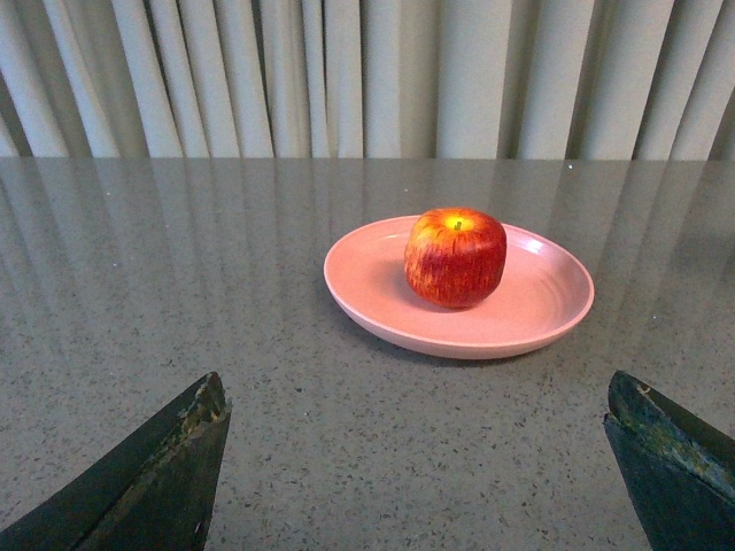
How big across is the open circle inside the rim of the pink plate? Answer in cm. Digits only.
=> 18.3
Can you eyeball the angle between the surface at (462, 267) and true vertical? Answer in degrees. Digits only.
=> 10
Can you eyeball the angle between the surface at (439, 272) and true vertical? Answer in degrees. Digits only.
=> 3
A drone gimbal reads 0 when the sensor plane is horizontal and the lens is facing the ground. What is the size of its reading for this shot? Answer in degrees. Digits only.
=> 62
